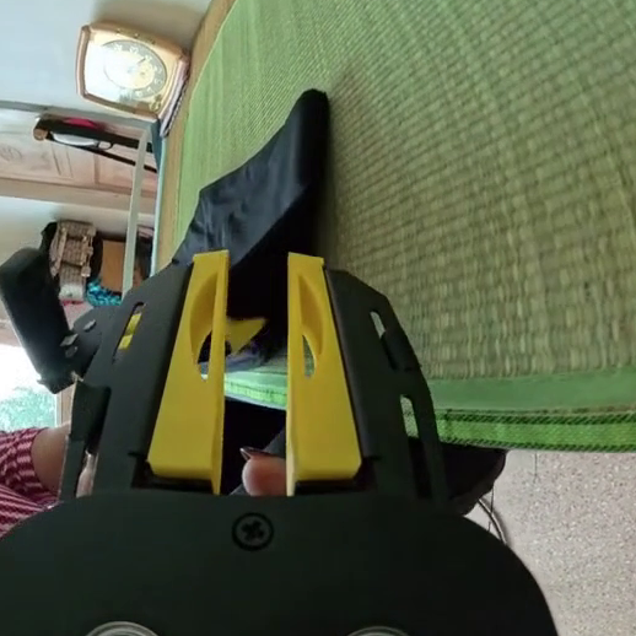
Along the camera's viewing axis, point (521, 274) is 204 millimetres out.
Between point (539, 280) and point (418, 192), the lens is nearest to point (539, 280).
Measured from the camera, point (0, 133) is 1461 millimetres away.
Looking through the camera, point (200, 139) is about 934 millimetres away.
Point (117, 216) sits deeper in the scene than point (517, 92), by 2628 millimetres.
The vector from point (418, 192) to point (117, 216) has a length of 3321 millimetres.
